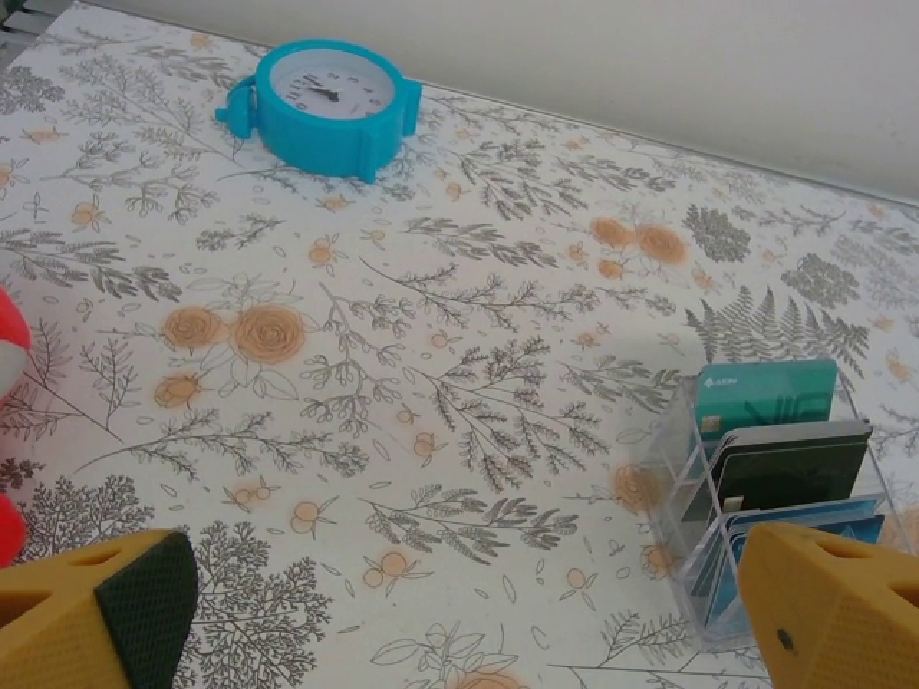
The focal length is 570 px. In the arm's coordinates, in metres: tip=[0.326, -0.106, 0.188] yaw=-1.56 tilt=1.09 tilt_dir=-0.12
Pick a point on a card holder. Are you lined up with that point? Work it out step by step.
Card holder: pixel (675, 465)
Going straight down, the gripper lands at: (370, 677)
Error right in the picture: about 0.143 m
Error up in the picture: about 0.090 m
Picture right, in the arm's axes = (cos(yaw), sin(yaw)) = (cos(-1.56), sin(-1.56)) = (0.011, -1.000)
Picture up, in the arm's axes = (-sin(yaw), cos(yaw)) = (1.000, 0.011)
Move = error right * picture right + error up * picture up = 0.143 * (0.011, -1.000) + 0.090 * (1.000, 0.011) = (0.092, -0.142) m
New position = tip + move = (0.326, -0.106) + (0.092, -0.142) = (0.418, -0.248) m
Distance to move = sqrt(0.092^2 + (-0.142)^2) = 0.169 m
Lined up (within 0.02 m)? 0.169 >= 0.02, so no
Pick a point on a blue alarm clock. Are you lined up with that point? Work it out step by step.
Blue alarm clock: pixel (330, 106)
Going straight down, the gripper lands at: (370, 677)
Error right in the picture: about -0.058 m
Error up in the picture: about 0.343 m
Picture right, in the arm's axes = (cos(yaw), sin(yaw)) = (cos(-1.56), sin(-1.56)) = (0.011, -1.000)
Picture up, in the arm's axes = (-sin(yaw), cos(yaw)) = (1.000, 0.011)
Move = error right * picture right + error up * picture up = -0.058 * (0.011, -1.000) + 0.343 * (1.000, 0.011) = (0.342, 0.062) m
New position = tip + move = (0.326, -0.106) + (0.342, 0.062) = (0.668, -0.044) m
Distance to move = sqrt(0.342^2 + 0.062^2) = 0.348 m
Lined up (within 0.02 m)? 0.348 >= 0.02, so no
